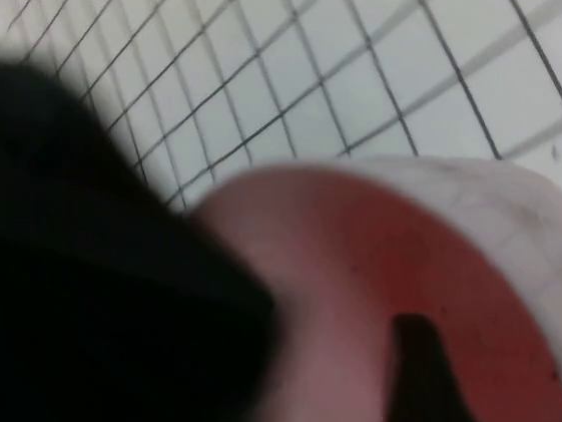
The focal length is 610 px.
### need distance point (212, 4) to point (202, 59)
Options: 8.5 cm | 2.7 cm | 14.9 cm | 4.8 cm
4.8 cm

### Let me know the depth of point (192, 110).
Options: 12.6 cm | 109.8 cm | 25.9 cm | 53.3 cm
53.3 cm

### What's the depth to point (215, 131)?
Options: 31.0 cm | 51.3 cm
51.3 cm

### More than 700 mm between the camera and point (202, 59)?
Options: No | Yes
No

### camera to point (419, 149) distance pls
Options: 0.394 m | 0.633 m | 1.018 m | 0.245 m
0.394 m

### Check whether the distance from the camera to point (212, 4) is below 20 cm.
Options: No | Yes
No

